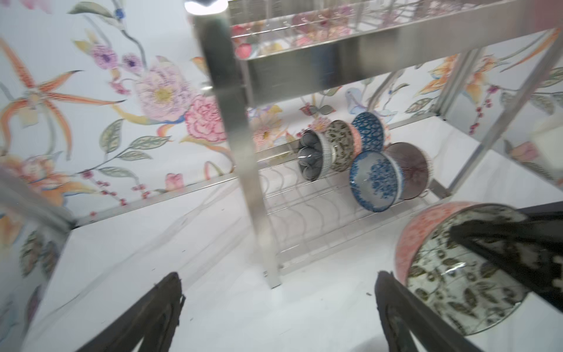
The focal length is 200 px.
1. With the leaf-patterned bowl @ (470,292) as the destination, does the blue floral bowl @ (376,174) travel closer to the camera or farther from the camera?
closer
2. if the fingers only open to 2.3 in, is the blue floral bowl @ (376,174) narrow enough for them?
no
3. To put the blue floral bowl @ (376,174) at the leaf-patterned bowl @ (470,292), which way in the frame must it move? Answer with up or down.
down
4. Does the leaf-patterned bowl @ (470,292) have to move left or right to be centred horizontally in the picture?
left
